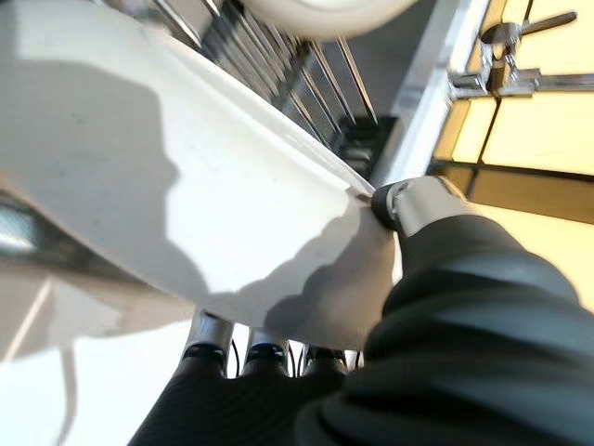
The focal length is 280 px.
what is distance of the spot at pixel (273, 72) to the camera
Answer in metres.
It's roughly 0.278 m from the lens.
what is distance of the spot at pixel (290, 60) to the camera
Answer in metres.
It's roughly 0.288 m from the lens.
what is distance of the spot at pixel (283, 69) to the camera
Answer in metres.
It's roughly 0.285 m from the lens.
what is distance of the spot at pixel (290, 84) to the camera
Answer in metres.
It's roughly 0.299 m from the lens.
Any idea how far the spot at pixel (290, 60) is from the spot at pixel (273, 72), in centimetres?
Looks like 2.6 cm.
